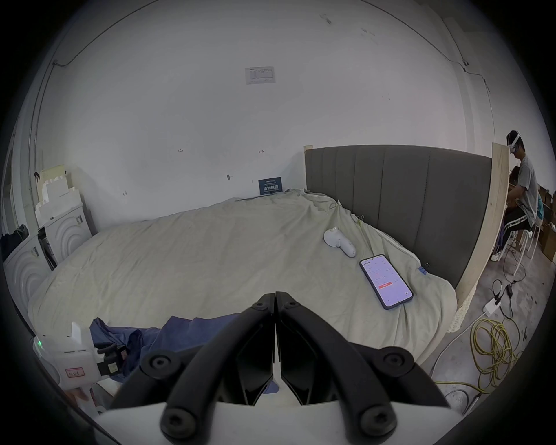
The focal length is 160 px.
camera-to-point at (402,104) distance:
113.5cm
the point at (255,131) depth:
109.0cm
the point at (245,149) ↔ the point at (255,131) distance:
15.7cm
sensor-to-point at (214,216) distance:
87.1cm
3D dist the point at (214,216) to the point at (261,237):
42.4cm
farther from lens, the point at (261,237) or the point at (237,223):
The point at (237,223)
farthest of the point at (245,149) and the point at (289,308):
The point at (245,149)
Euclidean the point at (237,223)–the point at (402,104):
203.5cm
